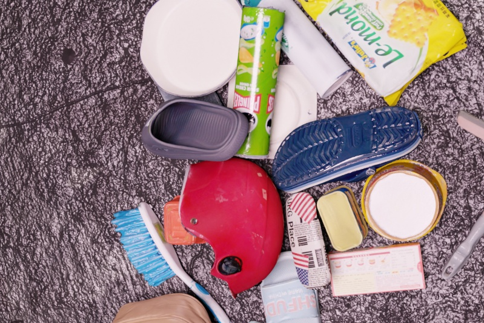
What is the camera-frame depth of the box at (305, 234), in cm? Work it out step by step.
Edge pixels: (297, 193), (316, 288)
Actual size parallel to the image plane ≈ 16.2 cm
Size in the image = √((316 − 297)² + (288 − 193)²) = 97 px
Focal length ≈ 560 px
Depth = focal length × actual size / size in the image = 560 × 16.2 / 97 = 93.5 cm
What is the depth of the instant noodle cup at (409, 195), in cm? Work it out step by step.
Edge pixels: (360, 200), (446, 200)
Actual size parallel to the image plane ≈ 13.8 cm
Size in the image = 446 − 360 = 86 px
Depth = focal length × actual size / size in the image = 560 × 13.8 / 86 = 89.9 cm
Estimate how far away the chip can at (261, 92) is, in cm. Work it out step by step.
Edge pixels: (263, 8), (246, 158)
Actual size parallel to the image plane ≈ 24.5 cm
Size in the image = √((263 − 246)² + (158 − 8)²) = 151 px
Depth = focal length × actual size / size in the image = 560 × 24.5 / 151 = 90.9 cm
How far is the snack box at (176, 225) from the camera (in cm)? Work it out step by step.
Edge pixels: (175, 196), (201, 243)
Actual size parallel to the image plane ≈ 9.8 cm
Size in the image = √((201 − 175)² + (243 − 196)²) = 54 px
Depth = focal length × actual size / size in the image = 560 × 9.8 / 54 = 101.6 cm
